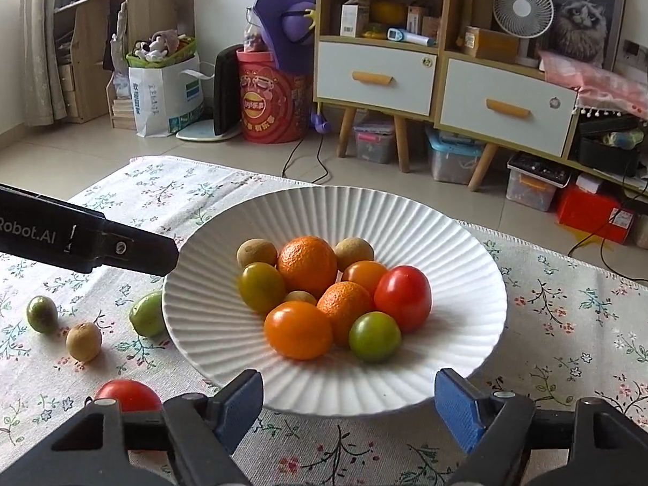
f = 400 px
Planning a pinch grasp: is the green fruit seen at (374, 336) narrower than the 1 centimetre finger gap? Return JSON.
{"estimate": false}

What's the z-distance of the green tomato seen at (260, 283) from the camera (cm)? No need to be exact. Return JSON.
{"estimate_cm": 23}

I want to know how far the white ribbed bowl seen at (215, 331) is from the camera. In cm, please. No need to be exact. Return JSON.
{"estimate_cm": 21}

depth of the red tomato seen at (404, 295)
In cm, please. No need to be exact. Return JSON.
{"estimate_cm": 22}

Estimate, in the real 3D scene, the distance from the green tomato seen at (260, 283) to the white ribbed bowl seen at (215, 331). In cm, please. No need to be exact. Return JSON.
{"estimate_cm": 4}

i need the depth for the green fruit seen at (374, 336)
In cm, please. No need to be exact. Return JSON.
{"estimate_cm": 21}

